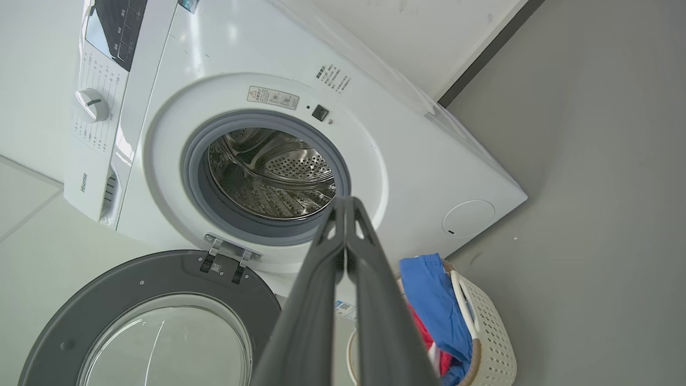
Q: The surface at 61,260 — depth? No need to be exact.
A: 100 cm
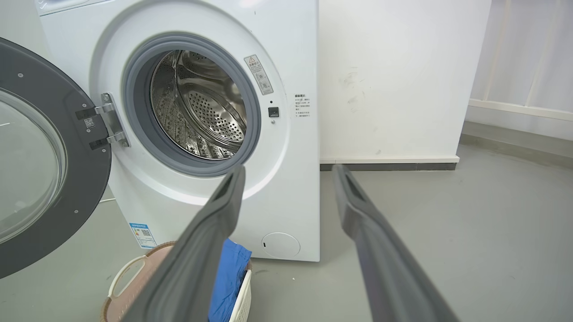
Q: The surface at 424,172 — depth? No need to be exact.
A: 109 cm
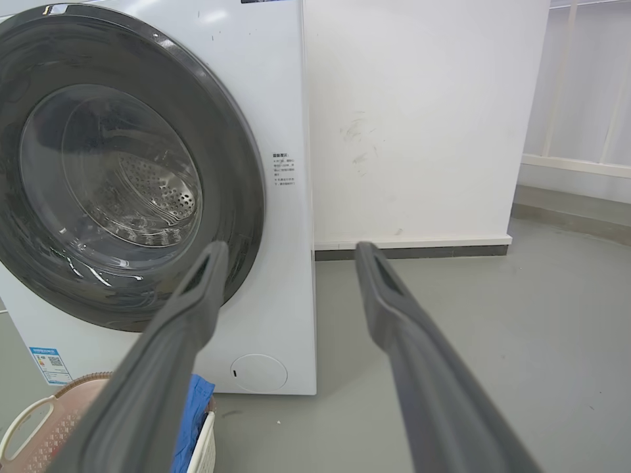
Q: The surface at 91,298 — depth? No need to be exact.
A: 52 cm
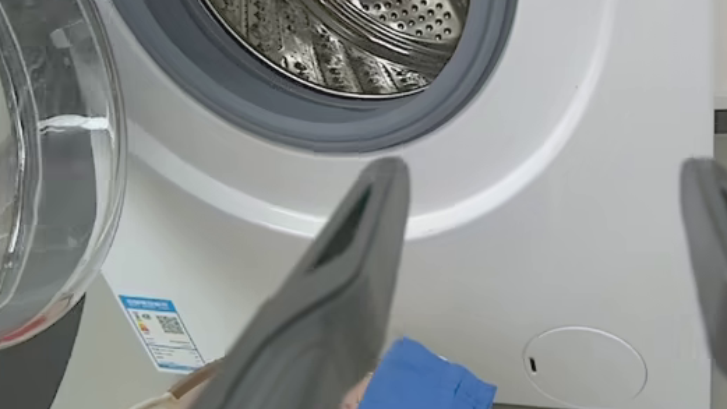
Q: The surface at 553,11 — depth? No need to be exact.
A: 46 cm
